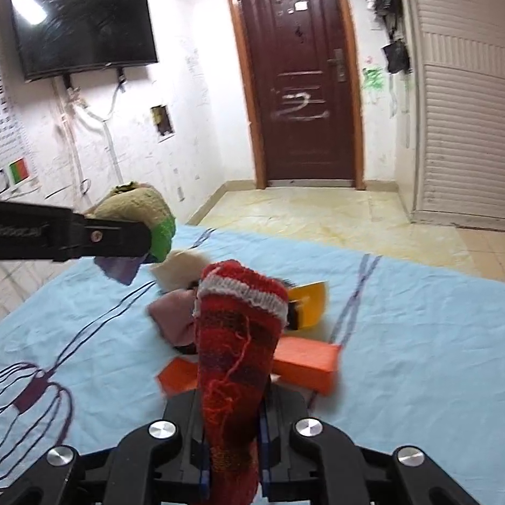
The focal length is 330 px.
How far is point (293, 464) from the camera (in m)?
0.071
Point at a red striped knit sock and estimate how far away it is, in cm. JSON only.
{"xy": [233, 348], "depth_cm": 8.8}
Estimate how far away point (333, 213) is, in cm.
216.0
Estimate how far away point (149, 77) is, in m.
1.551
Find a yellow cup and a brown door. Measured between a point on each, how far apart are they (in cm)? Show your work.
Yellow cup: at (311, 310), depth ≈ 25.2 cm
Brown door: at (297, 95), depth ≈ 221.3 cm
Gap in the image plane ≈ 152.9 cm
Depth gap = 221.3 - 25.2 = 196.1 cm
Distance = √(gap in the image plane² + depth gap²) = √(152.9² + 196.1²) = 248.7 cm
